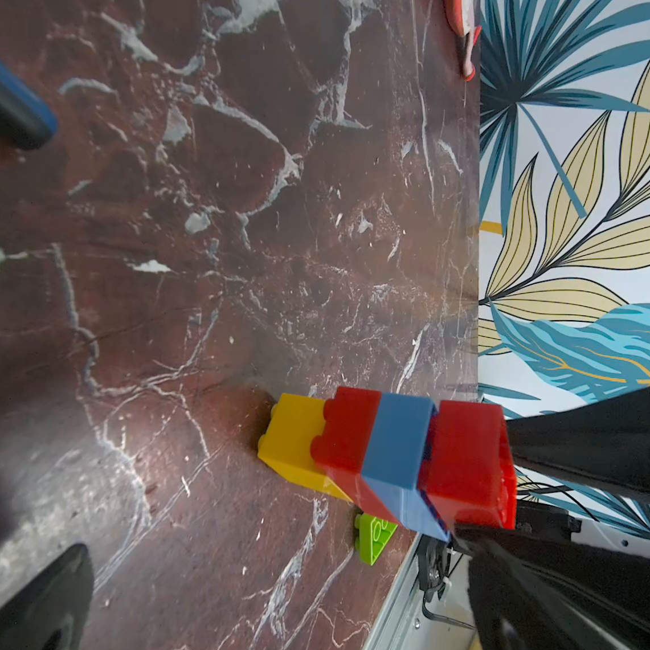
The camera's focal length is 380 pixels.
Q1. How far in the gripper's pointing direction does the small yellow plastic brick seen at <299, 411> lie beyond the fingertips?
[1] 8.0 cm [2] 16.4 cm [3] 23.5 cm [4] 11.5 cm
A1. 1

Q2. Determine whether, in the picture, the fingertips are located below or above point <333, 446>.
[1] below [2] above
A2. 1

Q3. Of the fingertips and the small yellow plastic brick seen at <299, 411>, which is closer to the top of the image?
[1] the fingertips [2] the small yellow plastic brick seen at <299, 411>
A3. 2

